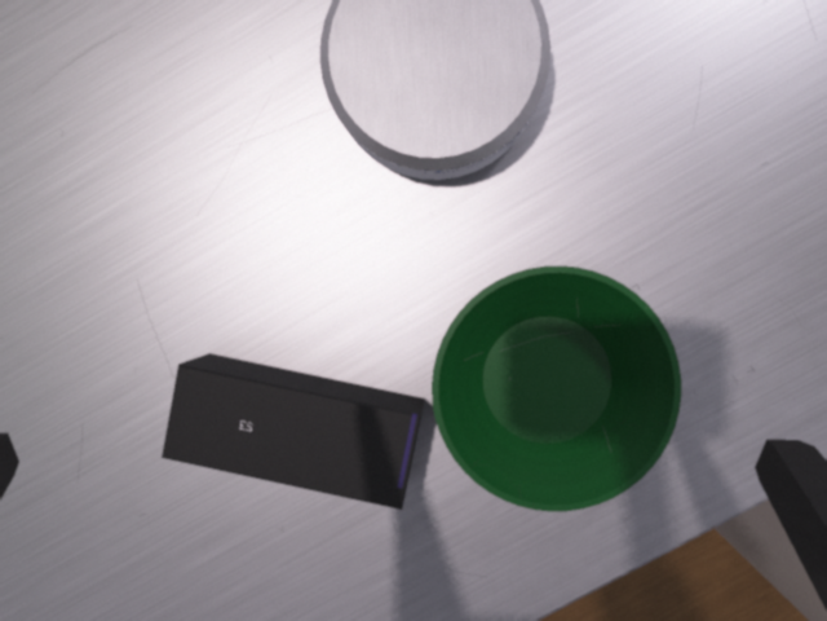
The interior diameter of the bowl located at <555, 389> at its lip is 8.9 cm.
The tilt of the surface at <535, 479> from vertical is 38 deg.
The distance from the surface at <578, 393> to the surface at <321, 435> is 10.7 cm.
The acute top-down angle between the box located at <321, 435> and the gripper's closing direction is 11 deg.
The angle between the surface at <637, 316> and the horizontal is 53 deg.
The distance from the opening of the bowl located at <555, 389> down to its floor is 2.3 cm.
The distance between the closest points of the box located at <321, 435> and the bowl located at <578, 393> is 0.4 cm.
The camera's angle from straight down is 4 deg.
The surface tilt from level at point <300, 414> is 0 deg.
